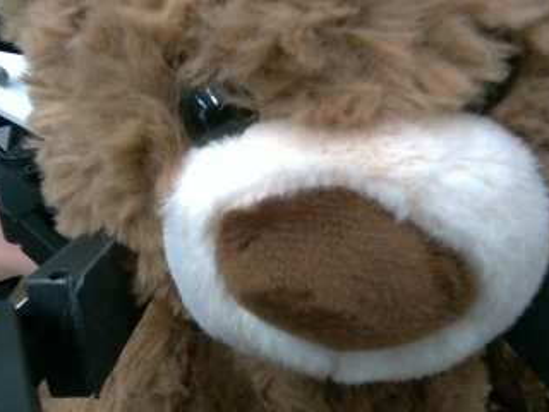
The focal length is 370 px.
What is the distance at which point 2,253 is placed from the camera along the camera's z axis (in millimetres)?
190

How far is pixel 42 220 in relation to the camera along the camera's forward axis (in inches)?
6.74

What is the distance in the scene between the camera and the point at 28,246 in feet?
0.562

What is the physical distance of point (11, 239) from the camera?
0.179m

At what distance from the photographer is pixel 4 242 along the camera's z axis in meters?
0.187

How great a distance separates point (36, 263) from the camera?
6.77 inches

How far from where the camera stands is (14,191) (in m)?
0.170

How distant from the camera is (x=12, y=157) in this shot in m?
0.168
